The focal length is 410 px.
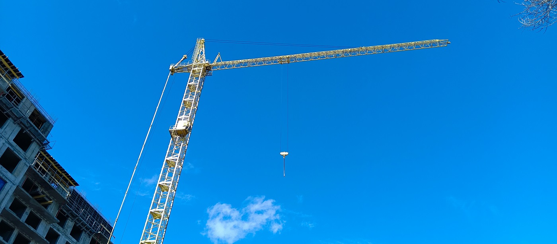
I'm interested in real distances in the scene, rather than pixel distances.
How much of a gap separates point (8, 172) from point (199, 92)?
27473 millimetres

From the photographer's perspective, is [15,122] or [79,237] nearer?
[15,122]

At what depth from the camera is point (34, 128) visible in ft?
131

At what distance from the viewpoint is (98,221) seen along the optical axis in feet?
166

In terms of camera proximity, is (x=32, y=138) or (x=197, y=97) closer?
(x=32, y=138)

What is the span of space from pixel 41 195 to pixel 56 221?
3.10m

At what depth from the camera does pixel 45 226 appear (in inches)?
1623

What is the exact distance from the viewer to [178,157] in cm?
5075

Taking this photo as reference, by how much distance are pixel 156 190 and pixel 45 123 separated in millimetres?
13865

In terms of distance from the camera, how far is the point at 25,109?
3972cm

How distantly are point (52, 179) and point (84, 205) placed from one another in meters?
6.80

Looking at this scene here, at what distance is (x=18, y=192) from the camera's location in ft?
123

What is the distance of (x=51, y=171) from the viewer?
4372 cm

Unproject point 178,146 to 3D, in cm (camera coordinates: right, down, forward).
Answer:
(-1261, 315, 5184)

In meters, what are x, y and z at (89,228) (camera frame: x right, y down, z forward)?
(-22.05, 12.41, 47.78)

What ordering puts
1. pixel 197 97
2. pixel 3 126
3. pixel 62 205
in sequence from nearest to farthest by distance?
pixel 3 126, pixel 62 205, pixel 197 97

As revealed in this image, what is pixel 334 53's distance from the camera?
226 ft

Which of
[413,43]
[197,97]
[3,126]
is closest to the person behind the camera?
[3,126]

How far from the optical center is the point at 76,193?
47.4 meters

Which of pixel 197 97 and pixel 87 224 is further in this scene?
pixel 197 97

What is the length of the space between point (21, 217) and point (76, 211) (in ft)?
26.9

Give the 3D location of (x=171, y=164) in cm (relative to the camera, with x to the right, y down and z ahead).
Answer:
(-1321, 527, 5050)

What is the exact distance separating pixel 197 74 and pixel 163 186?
2000 cm
